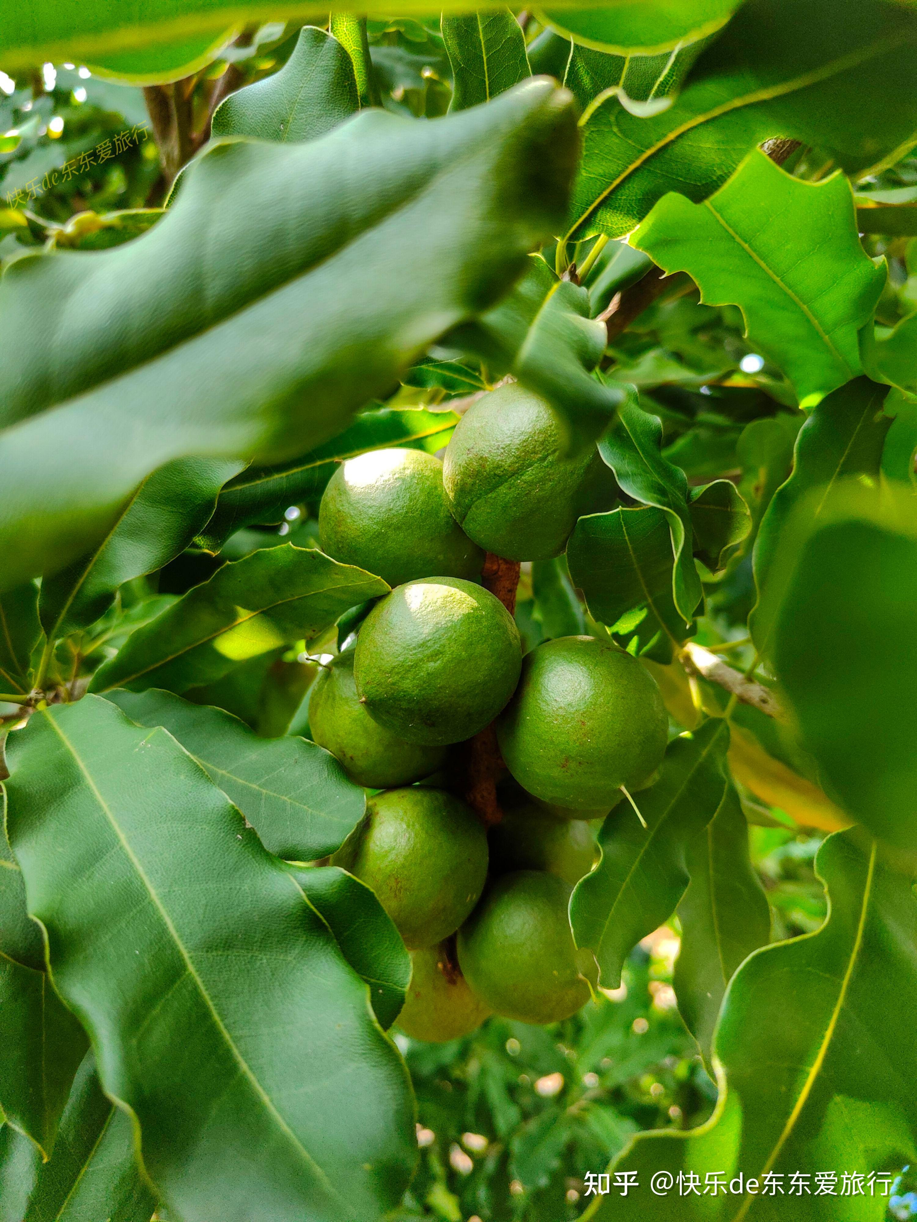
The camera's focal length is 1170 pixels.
lens-to-midrib of leaf at column 192, row 967 distance (cm): 18
distance between the cluster of green nuts at column 461, row 693 and the twig at column 486, row 738 (cm): 4
the spot at column 889, row 437 distance from the midrib of leaf at column 192, row 967 (cm): 16
true distance the unripe fruit husk at column 521, row 476 to the green leaf at column 239, row 617 (cm): 7
